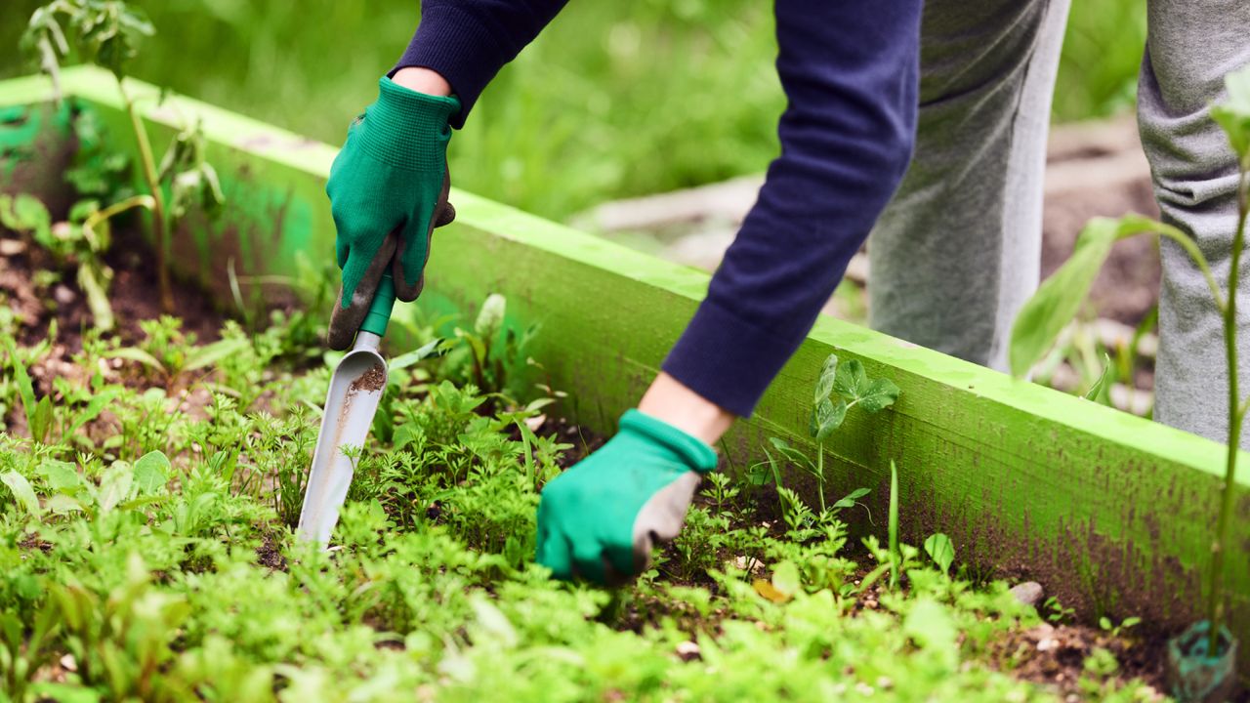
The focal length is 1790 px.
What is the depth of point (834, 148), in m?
1.151
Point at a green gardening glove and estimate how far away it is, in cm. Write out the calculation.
Pixel: (388, 198)
Endpoints: (345, 348), (413, 90)
Apparent span = sqrt((413 - 345)^2 + (348 - 90)^2) = 267 px
Physical span: about 20.4 cm
Depth = focal length * physical span / apparent span = 1790 * 20.4 / 267 = 136.8 cm
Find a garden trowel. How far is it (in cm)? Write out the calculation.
Pixel: (348, 418)
Endpoints: (311, 538), (388, 270)
Apparent span = sqrt((388 - 311)^2 + (538 - 270)^2) = 279 px
Physical span: about 20.8 cm
Depth = focal length * physical span / apparent span = 1790 * 20.8 / 279 = 133.4 cm
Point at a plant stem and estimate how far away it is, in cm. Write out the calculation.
Pixel: (155, 194)
Endpoints: (120, 76), (170, 311)
Apparent span = sqrt((170 - 120)^2 + (311 - 76)^2) = 240 px
Physical span: about 23.3 cm
Depth = focal length * physical span / apparent span = 1790 * 23.3 / 240 = 173.8 cm
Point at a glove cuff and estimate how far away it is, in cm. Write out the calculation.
Pixel: (407, 128)
Endpoints: (364, 118), (450, 137)
Apparent span = sqrt((450 - 364)^2 + (137 - 118)^2) = 88 px
Physical span: about 6.7 cm
Depth = focal length * physical span / apparent span = 1790 * 6.7 / 88 = 136.3 cm
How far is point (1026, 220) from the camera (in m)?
1.631
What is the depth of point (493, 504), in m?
1.244
